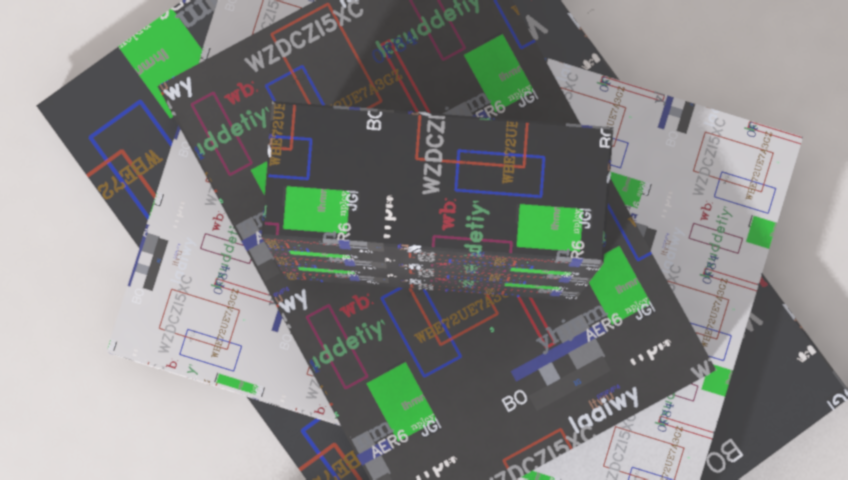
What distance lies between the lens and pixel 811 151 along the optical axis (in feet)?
3.632

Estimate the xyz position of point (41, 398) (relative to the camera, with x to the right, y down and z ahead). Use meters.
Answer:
(-0.134, 0.055, 1.100)

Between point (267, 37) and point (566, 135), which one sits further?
point (267, 37)

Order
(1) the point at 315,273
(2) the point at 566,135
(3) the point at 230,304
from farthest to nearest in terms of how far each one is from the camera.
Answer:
(3) the point at 230,304
(1) the point at 315,273
(2) the point at 566,135

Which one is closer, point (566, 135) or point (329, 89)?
point (566, 135)

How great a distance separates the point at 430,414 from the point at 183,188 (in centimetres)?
11.7

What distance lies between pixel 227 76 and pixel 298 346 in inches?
3.64

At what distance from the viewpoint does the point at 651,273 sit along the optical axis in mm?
1038

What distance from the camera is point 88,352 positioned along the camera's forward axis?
110.1 centimetres

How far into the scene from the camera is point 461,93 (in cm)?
104.2

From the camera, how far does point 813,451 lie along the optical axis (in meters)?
1.098

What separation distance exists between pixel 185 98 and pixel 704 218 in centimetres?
18.0

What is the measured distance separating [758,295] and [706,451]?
6.2 centimetres

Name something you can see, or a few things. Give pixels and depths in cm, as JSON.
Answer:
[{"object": "box", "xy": [436, 200], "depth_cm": 87.0}]

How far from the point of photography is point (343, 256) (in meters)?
0.918

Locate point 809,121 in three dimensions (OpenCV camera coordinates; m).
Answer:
(0.136, -0.042, 1.108)

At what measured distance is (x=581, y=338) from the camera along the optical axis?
3.398 ft

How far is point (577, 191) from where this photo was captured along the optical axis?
0.870 meters
